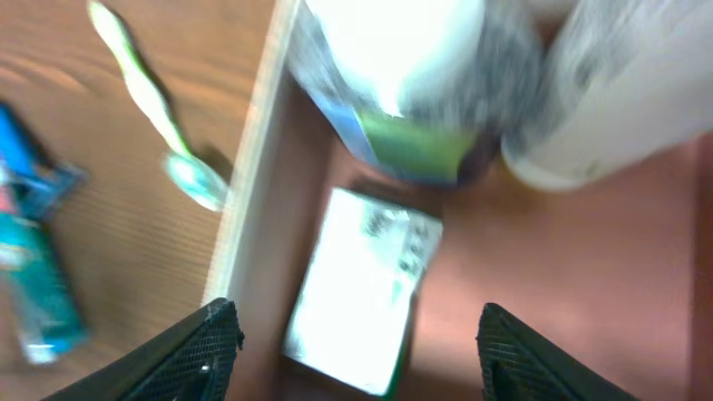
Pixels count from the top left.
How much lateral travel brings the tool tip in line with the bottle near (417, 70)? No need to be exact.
Right: 15 mm
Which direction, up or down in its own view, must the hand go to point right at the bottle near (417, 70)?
Up
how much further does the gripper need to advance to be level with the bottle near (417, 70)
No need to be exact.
Roughly 20 mm
